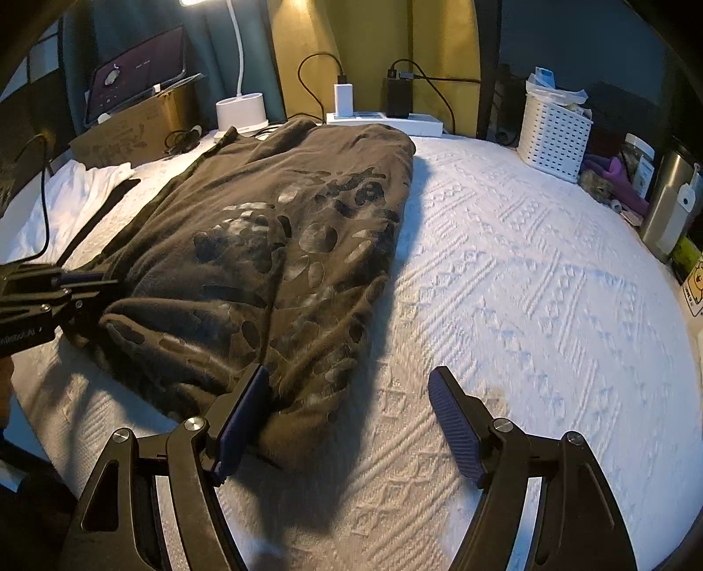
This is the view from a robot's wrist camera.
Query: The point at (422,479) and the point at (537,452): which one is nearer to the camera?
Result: the point at (537,452)
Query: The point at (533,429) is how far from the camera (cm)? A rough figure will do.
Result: 10 cm, roughly.
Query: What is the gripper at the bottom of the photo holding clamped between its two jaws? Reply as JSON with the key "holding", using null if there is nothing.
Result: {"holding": null}
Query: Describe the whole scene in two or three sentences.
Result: A dark brownish garment with shiny dark patches lies on a surface covered with a white, textured cloth. Black gripper jaws reach in from the bottom, and another black gripper is at the left edge. Behind are a lamp, a power strip with chargers, a cardboard box and a white basket, with blue and yellow curtains at the back.
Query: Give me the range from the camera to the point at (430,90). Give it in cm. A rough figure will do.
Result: Depth: 33 cm.
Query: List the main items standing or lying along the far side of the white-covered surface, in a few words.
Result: cardboard box, lamp, power strip with plugs, white basket, metal bottle
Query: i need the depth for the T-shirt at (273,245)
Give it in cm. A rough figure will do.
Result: Estimated at 16 cm.
